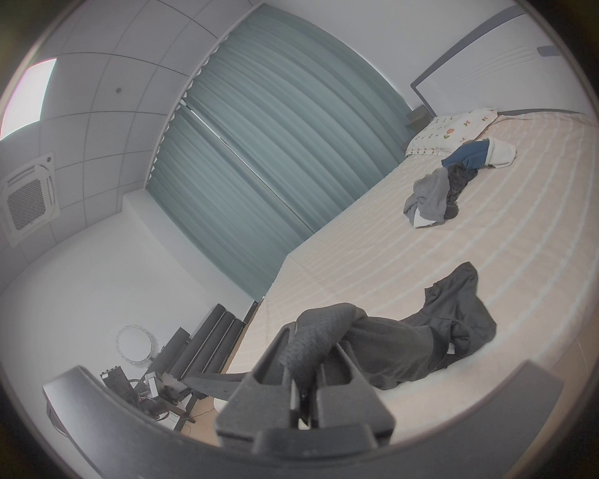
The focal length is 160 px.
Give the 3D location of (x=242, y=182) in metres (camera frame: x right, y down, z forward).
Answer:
(-0.668, -0.673, 1.787)

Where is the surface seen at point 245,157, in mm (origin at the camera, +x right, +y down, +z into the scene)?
(-607, -934, 1648)

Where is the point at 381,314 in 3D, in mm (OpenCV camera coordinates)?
(220, 200, 380)

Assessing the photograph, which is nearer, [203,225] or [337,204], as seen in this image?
[337,204]

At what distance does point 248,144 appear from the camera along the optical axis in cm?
158.0

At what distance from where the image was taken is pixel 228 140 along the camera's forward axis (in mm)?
1590

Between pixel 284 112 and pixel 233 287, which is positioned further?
pixel 233 287

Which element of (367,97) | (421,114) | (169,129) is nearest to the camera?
(421,114)

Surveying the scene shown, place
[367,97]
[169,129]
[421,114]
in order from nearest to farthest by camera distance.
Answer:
[421,114] < [367,97] < [169,129]

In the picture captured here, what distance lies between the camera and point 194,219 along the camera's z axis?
2.166 m

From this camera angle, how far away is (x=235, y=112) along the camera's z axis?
143.9 centimetres

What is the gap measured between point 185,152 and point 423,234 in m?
2.608

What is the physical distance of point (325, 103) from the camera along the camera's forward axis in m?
1.273

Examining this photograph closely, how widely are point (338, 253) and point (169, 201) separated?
8.900 ft

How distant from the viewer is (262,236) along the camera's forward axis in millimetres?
2051

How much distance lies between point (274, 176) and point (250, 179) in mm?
294

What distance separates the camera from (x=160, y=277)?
1897 millimetres

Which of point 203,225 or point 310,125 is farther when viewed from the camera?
point 203,225

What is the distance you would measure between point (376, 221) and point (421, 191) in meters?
0.332

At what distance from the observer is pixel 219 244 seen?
2.269 metres

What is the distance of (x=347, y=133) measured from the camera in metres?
1.370

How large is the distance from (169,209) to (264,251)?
1808 mm

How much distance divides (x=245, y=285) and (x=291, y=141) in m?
2.177
